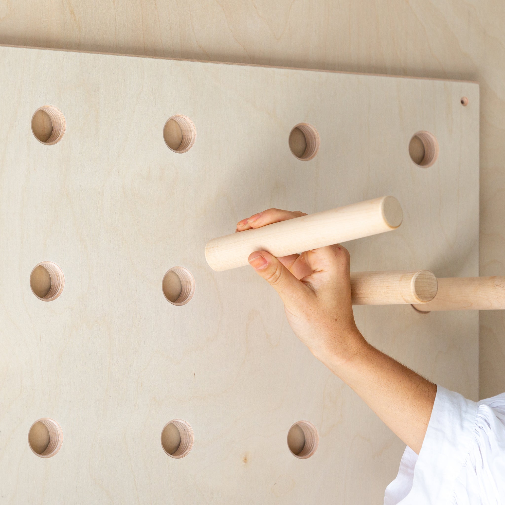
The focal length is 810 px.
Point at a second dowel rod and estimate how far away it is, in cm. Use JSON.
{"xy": [393, 287], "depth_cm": 91.2}
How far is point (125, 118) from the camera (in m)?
1.028
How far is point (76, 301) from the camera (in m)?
1.011
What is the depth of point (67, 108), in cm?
100.9
